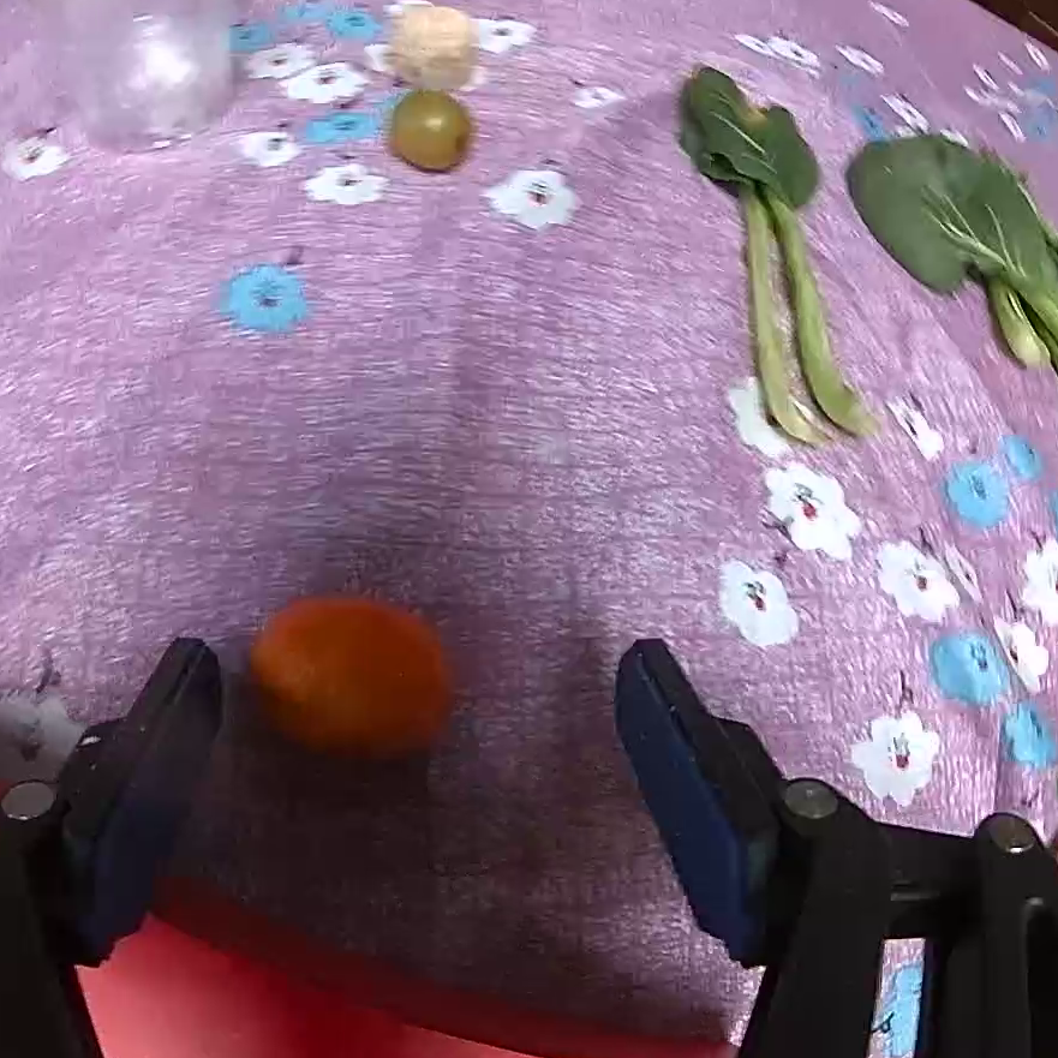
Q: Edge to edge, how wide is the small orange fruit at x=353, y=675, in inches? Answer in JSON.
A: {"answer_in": 1.3}
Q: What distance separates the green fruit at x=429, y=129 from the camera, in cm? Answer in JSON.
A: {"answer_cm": 19.5}
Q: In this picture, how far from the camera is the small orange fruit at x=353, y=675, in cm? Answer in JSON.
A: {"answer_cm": 10.8}
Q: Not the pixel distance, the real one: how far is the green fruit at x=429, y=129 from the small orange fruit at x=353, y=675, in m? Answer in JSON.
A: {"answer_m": 0.153}
